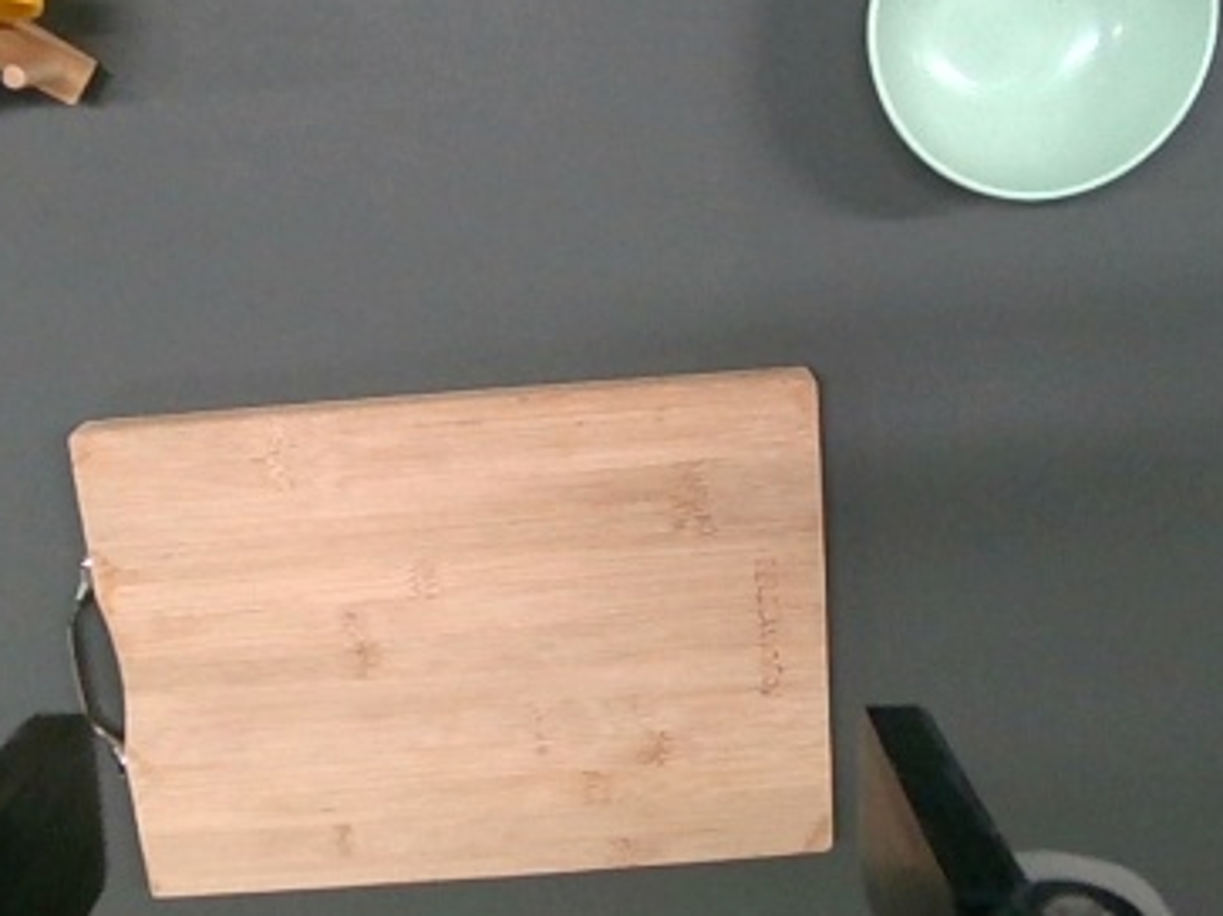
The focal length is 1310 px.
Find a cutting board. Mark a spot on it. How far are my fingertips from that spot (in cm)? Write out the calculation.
Where the fingertips would meet: at (484, 793), depth ≈ 16.4 cm
Cutting board: at (446, 638), depth ≈ 59.5 cm
Forward = object depth − fingertip depth = 59.5 − 16.4 = 43.1 cm
Right of the fingertips ≈ -4.4 cm
Down from the fingertips ≈ 9.2 cm
Straight-line distance = √(forward² + right² + down²) = √(43.1² + (-4.4)² + 9.2²) = 44.3 cm
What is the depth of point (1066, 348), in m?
0.581
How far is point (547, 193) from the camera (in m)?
0.565
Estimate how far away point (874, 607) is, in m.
0.608
